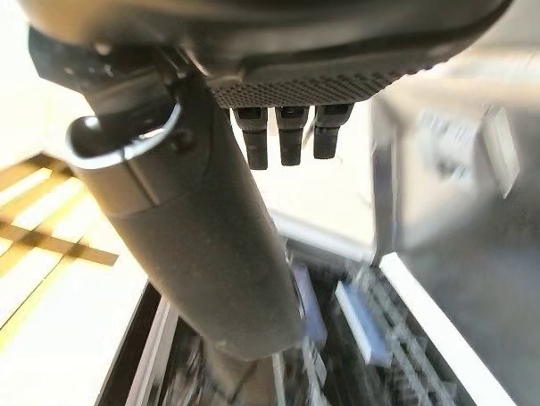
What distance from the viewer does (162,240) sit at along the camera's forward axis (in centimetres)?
5.7

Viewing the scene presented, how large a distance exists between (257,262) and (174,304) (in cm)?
2.4

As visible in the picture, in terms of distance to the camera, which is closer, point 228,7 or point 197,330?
point 228,7

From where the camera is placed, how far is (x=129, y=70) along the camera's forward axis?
46 mm

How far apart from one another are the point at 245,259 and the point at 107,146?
37 mm

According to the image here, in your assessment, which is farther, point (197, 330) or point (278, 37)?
point (197, 330)

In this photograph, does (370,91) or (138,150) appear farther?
(370,91)

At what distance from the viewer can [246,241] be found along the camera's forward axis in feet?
0.211

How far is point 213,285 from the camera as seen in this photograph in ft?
0.215

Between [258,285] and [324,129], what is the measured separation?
0.322ft

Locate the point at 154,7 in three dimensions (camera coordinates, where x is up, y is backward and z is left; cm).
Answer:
(2.8, -4.0, 1.6)

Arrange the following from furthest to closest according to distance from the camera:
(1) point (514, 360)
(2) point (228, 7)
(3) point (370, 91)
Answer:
1. (1) point (514, 360)
2. (3) point (370, 91)
3. (2) point (228, 7)

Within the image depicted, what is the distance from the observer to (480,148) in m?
0.322

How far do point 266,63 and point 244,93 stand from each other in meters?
0.024

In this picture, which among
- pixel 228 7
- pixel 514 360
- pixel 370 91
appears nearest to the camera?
pixel 228 7

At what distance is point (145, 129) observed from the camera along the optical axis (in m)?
0.050

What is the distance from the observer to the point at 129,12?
4.0 centimetres

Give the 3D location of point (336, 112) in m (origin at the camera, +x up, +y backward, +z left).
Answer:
(0.040, -0.123, -0.030)

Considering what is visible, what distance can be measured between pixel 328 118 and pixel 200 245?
0.096 m

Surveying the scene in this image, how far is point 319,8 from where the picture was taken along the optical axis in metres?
0.041

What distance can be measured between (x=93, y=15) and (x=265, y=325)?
78 millimetres

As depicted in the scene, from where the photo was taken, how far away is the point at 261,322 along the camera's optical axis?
78 millimetres

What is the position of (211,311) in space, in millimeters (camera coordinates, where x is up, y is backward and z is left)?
(-29, -70, 15)
